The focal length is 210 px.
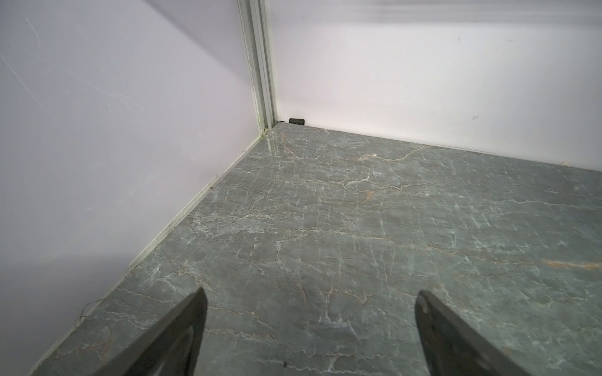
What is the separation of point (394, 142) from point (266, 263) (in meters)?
0.306

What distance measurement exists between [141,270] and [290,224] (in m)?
0.169

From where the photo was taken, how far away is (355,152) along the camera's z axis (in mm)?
373

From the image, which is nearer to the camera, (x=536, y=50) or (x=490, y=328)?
(x=490, y=328)

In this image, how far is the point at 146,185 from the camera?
0.273 metres

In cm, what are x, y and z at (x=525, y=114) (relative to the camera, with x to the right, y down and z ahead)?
(35.1, -10.6, 33.7)

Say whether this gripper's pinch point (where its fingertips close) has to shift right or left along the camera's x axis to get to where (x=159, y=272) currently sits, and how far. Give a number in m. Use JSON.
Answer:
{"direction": "left", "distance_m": 0.155}

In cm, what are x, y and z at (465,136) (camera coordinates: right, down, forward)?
(29.1, -8.2, 38.4)

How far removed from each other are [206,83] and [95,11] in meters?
0.138

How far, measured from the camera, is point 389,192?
0.982 feet

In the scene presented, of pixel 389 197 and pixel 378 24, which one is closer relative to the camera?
pixel 389 197

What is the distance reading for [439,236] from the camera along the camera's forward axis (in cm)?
24.5

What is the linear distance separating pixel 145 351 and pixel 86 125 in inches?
9.69

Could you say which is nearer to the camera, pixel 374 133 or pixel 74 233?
pixel 74 233

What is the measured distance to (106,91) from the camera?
0.220 meters

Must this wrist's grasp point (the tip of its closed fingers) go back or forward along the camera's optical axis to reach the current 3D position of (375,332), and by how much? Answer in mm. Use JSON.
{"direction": "forward", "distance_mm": 85}

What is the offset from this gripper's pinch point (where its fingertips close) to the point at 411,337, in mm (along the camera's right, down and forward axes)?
(89, 68, 81)

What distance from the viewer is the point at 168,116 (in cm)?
28.5

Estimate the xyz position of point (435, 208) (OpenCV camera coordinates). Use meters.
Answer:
(0.169, 0.029, 0.275)

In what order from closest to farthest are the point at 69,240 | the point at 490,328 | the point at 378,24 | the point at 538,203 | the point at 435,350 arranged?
the point at 435,350
the point at 490,328
the point at 69,240
the point at 538,203
the point at 378,24

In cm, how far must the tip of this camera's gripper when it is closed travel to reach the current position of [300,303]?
11.7

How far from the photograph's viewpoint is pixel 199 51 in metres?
0.312

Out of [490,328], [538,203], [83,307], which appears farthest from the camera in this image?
[538,203]

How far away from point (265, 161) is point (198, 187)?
11.7 cm

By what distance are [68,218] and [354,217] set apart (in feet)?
0.991

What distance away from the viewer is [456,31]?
31.3 centimetres

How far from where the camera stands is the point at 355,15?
0.345m
